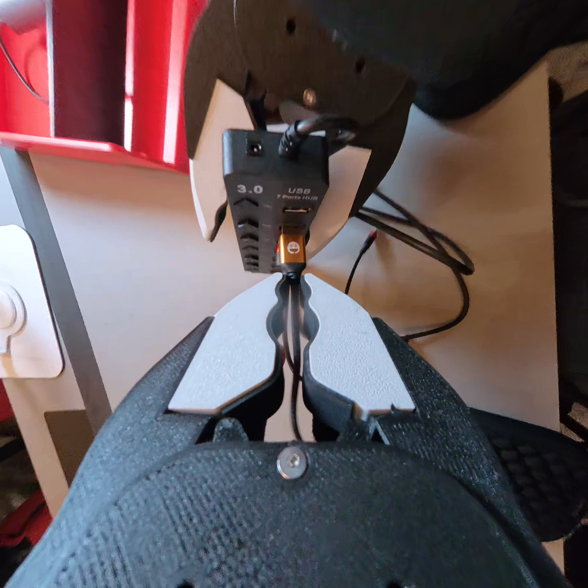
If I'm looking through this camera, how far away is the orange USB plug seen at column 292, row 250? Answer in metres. 0.136 metres.
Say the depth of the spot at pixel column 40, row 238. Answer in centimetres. 34.0 centimetres.
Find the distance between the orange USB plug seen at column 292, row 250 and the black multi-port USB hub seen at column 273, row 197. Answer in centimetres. 3.2 centimetres.
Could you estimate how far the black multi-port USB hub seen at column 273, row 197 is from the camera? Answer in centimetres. 11.4 centimetres.
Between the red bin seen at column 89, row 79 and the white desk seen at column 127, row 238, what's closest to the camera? The red bin.
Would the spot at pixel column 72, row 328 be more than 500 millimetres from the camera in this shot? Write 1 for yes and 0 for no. 0
